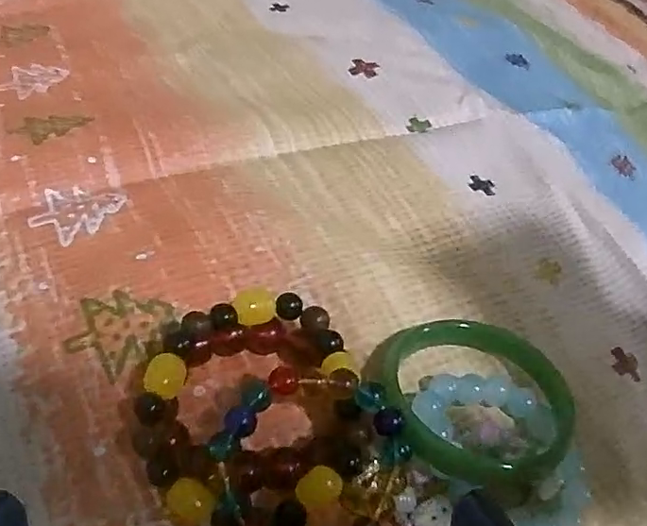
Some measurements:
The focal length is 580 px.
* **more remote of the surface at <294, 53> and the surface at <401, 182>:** The surface at <294, 53>.
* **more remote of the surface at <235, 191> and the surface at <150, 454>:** The surface at <235, 191>.
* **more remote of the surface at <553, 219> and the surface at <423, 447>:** The surface at <553, 219>.
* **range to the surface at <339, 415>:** 17.4cm.
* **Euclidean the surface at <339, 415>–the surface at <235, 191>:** 12.1cm.
